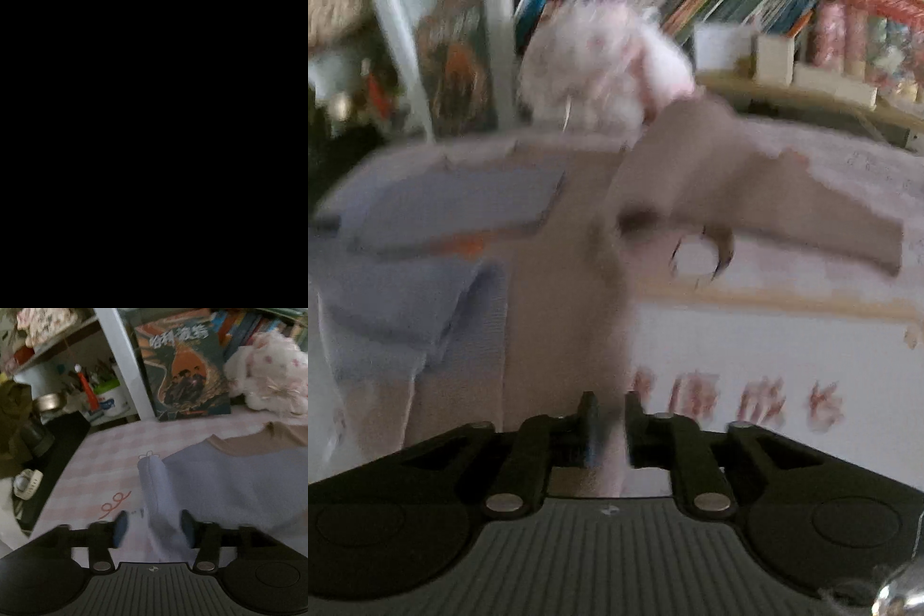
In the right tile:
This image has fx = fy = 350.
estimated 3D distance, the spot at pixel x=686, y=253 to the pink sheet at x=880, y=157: 324 mm
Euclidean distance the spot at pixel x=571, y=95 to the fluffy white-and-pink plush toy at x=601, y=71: 51 mm
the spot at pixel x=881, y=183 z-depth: 283 mm
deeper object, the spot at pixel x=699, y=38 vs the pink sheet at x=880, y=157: The spot at pixel x=699, y=38
